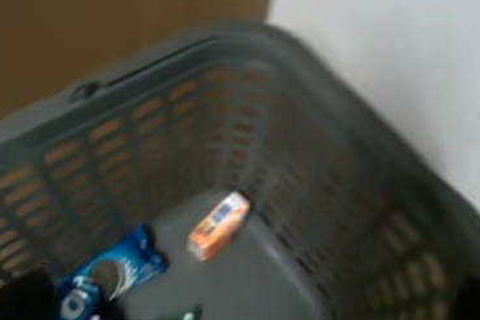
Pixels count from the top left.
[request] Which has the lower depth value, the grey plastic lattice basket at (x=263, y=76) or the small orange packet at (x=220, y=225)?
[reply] The grey plastic lattice basket.
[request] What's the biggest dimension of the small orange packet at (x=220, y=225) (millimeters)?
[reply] 90 mm.
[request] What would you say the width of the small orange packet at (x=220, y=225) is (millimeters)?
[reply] 42 mm.
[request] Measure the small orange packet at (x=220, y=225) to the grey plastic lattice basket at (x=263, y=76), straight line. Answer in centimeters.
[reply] 19.1 cm.
